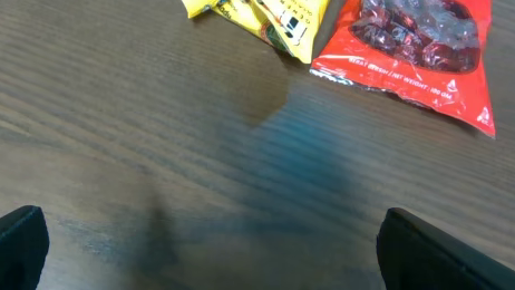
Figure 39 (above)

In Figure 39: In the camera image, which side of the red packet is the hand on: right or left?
Left

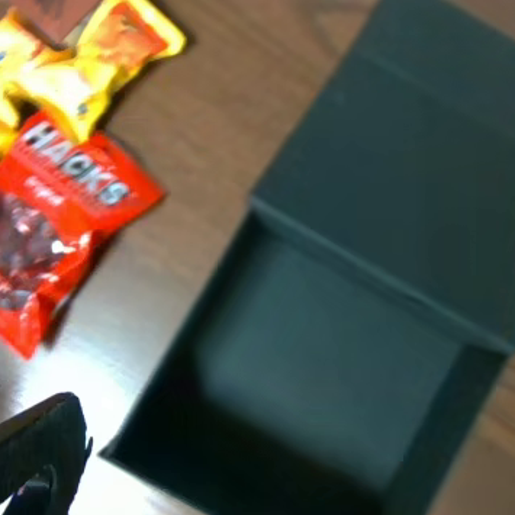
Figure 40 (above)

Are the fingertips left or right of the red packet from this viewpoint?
Right

